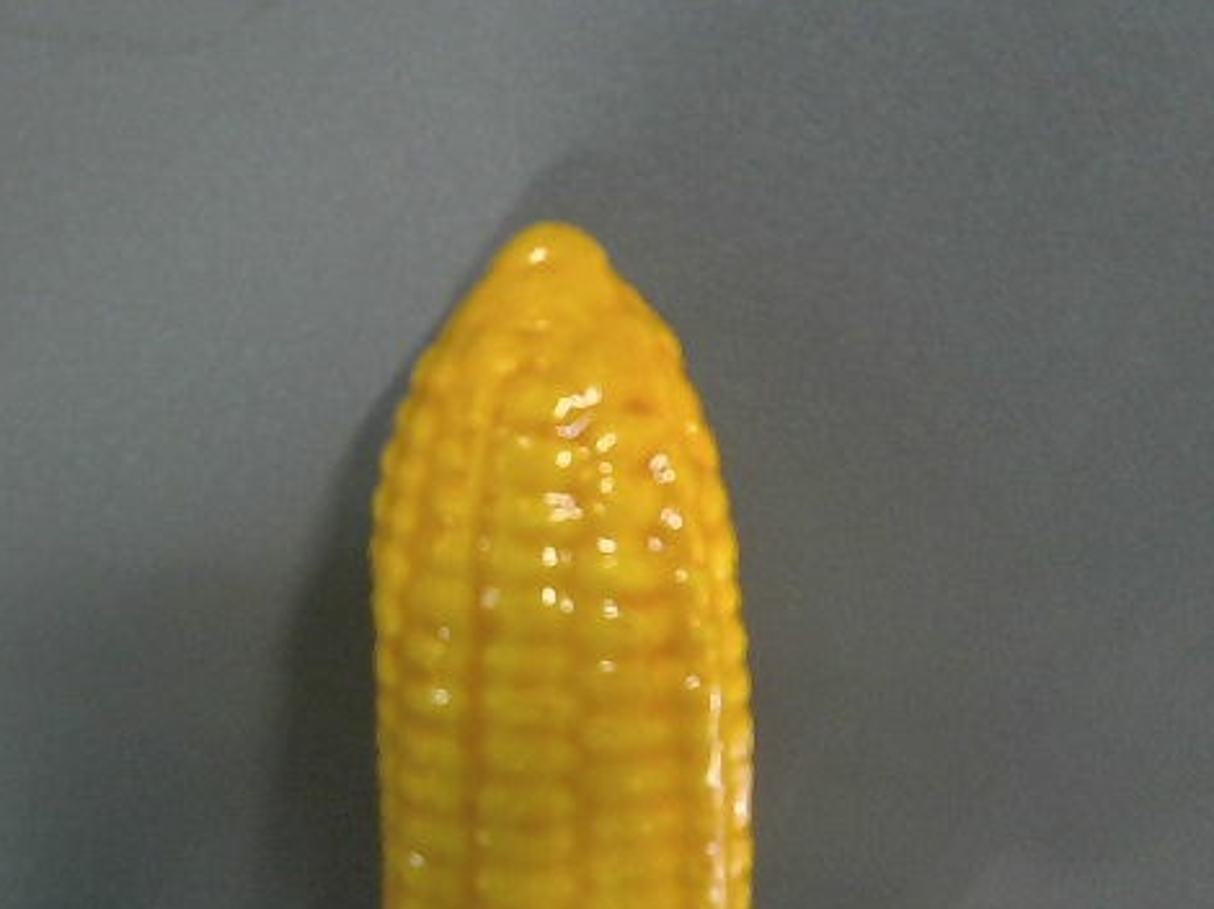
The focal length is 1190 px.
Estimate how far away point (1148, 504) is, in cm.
14.6
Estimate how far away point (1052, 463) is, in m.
0.145
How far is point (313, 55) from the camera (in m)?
0.140
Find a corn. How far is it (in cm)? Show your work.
Position in the image: (569, 683)
Endpoints: (375, 639), (744, 631)
Apparent span = sqrt((744 - 375)**2 + (639 - 631)**2) = 369 px
Physical span ~ 3.9 cm
Distance = focal length * physical span / apparent span = 1190 * 3.9 / 369 = 12.6 cm
